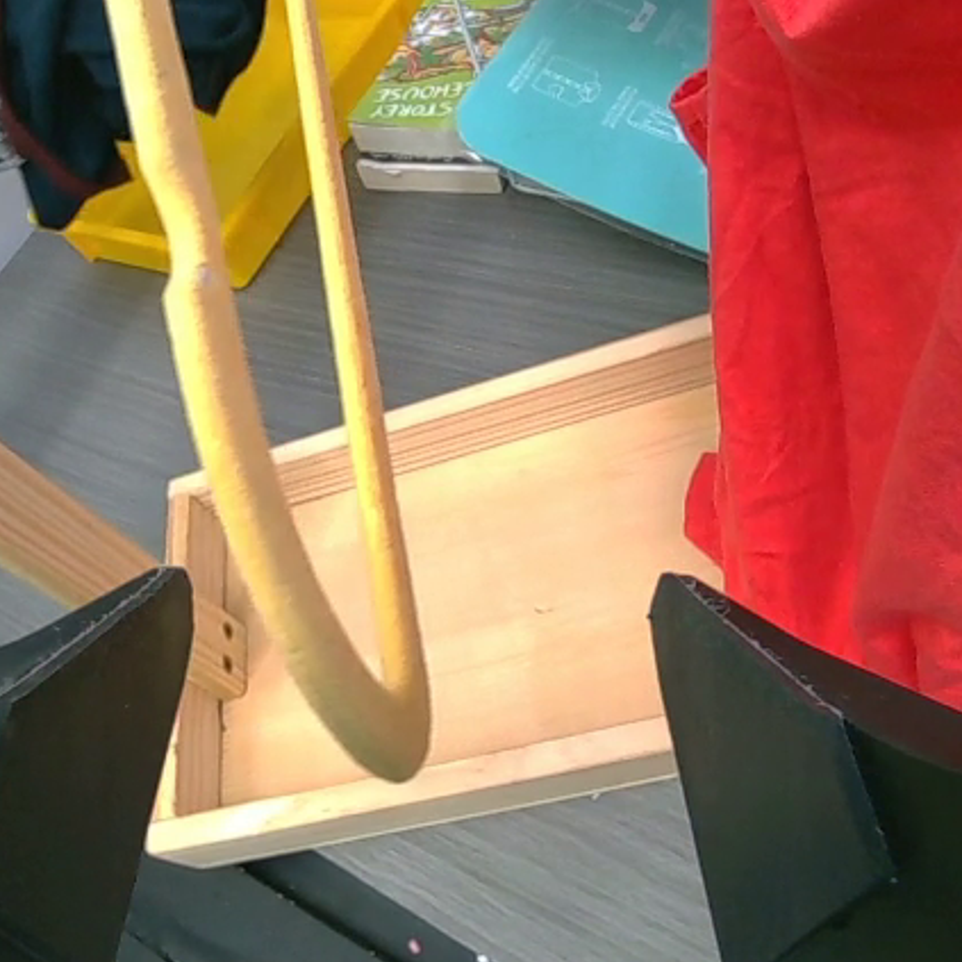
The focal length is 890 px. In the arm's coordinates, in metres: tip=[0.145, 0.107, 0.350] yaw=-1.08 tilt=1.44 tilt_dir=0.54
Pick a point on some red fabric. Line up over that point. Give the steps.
Red fabric: pixel (922, 117)
Spot straight below the gripper: (416, 593)
Gap right in the image ≈ 0.115 m
Gap up in the image ≈ 0.130 m
Image right, in the arm's axes = (cos(yaw), sin(yaw)) = (cos(-1.08), sin(-1.08)) = (0.471, -0.882)
Image up, in the arm's axes = (-sin(yaw), cos(yaw)) = (0.882, 0.471)
Move = gap right * image right + gap up * image up = 0.115 * (0.471, -0.882) + 0.130 * (0.882, 0.471) = (0.169, -0.040) m
Goal = tip + move = (0.145, 0.107) + (0.169, -0.040) = (0.314, 0.067) m
Length of the move = sqrt(0.169^2 + (-0.040)^2) = 0.174 m
Lined up already (within 0.02 m)? 0.174 >= 0.02, so no
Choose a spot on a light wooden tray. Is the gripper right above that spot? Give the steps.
Light wooden tray: pixel (544, 476)
Spot straight below the gripper: (416, 593)
Gap right in the image ≈ -0.047 m, after correcting for the viewing angle (in raw pixels, the point is right of the landing spot)
Gap up in the image ≈ 0.232 m
Image right, in the arm's axes = (cos(yaw), sin(yaw)) = (cos(-1.08), sin(-1.08)) = (0.471, -0.882)
Image up, in the arm's axes = (-sin(yaw), cos(yaw)) = (0.882, 0.471)
Move = gap right * image right + gap up * image up = -0.047 * (0.471, -0.882) + 0.232 * (0.882, 0.471) = (0.182, 0.151) m
Goal = tip + move = (0.145, 0.107) + (0.182, 0.151) = (0.327, 0.258) m
Length of the move = sqrt(0.182^2 + 0.151^2) = 0.236 m
Lined up (within 0.02 m)? 0.236 >= 0.02, so no
